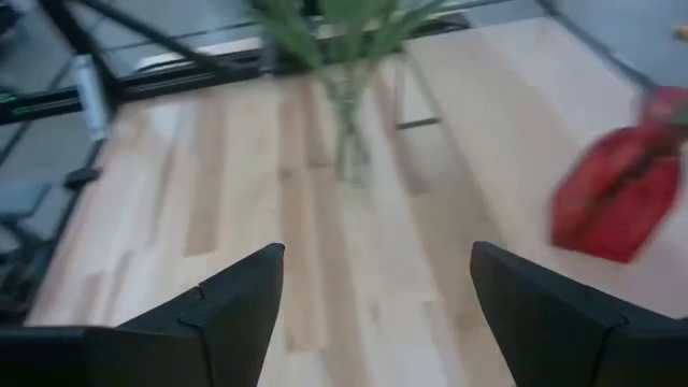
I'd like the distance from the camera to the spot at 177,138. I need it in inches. 24.3
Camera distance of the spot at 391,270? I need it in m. 0.415
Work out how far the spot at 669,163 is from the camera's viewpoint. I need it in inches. 7.7
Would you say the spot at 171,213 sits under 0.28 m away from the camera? No.
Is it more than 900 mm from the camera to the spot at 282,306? No.
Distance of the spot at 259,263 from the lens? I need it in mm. 87
